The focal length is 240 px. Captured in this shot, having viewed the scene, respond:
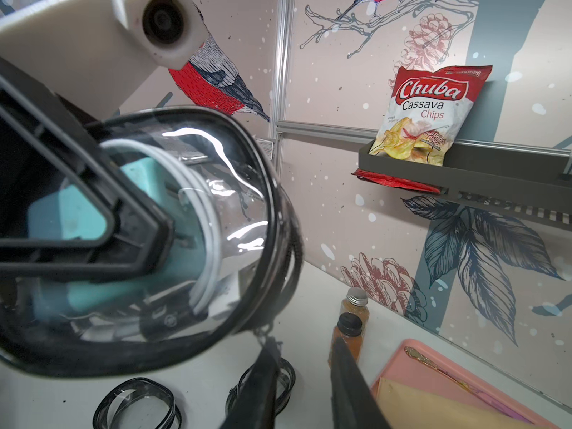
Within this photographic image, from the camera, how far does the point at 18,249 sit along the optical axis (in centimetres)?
7.2

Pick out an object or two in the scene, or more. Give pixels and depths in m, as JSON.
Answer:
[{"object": "chip bag", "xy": [432, 108], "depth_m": 0.453}]

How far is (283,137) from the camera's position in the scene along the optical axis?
0.88 m

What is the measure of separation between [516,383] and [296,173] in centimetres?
74.5

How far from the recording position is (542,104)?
0.41 meters

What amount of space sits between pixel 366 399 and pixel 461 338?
67.8 centimetres

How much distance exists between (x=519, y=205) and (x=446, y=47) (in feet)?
1.22

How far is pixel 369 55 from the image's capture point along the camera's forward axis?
2.045 ft

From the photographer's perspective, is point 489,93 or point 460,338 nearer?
point 489,93

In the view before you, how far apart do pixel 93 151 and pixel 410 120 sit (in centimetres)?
53.8

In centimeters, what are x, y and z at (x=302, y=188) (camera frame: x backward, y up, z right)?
(-85.4, 8.6, 6.2)

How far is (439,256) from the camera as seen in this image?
0.57m

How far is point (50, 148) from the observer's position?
74 millimetres

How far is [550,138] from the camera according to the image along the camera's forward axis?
1.350 feet

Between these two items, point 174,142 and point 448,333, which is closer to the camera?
point 174,142

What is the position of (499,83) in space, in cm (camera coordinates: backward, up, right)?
(-45.3, 24.8, 43.5)

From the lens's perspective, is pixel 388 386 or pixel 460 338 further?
pixel 460 338

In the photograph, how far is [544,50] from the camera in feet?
1.32
